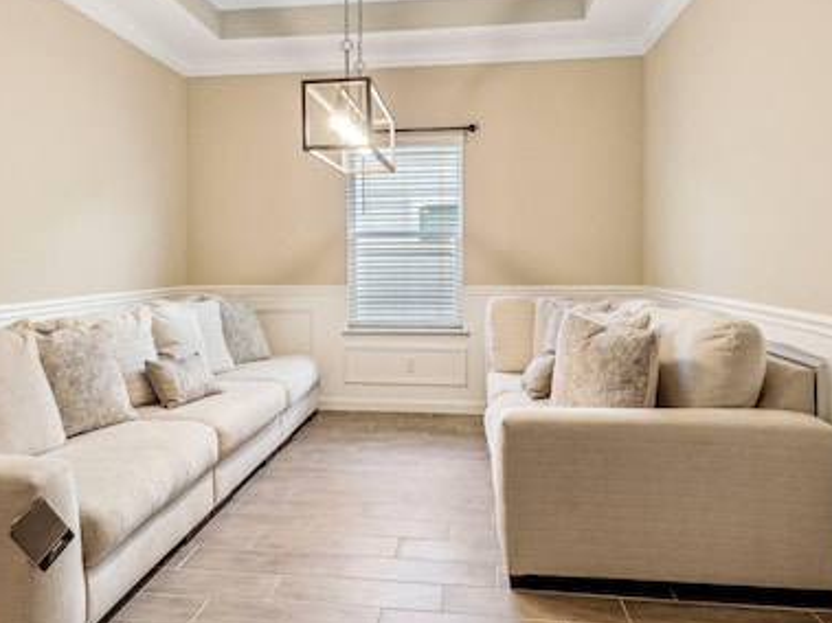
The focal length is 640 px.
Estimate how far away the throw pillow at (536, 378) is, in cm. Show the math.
Opposite edges: (543, 352), (537, 400)
True span ≈ 24.7 cm
Span in pixels = √((543 - 537)² + (400 - 352)²) = 48 px
Depth = focal length × true span / span in pixels = 640 × 24.7 / 48 = 329.3 cm
